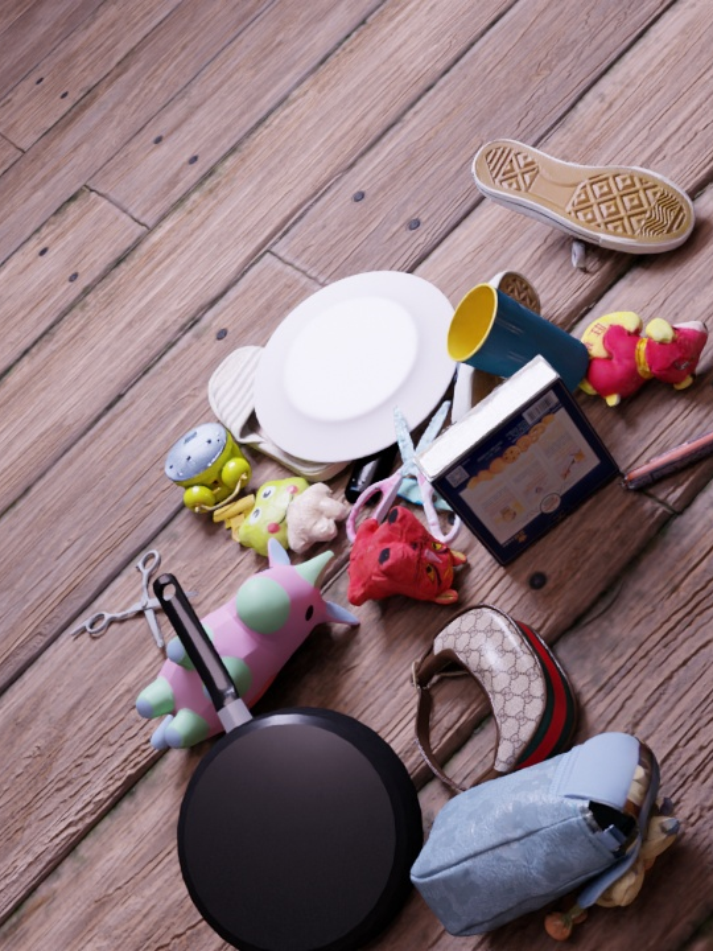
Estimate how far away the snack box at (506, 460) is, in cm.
107.4
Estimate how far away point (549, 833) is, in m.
0.82
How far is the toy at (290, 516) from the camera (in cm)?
124.8
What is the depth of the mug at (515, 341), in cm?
114.0
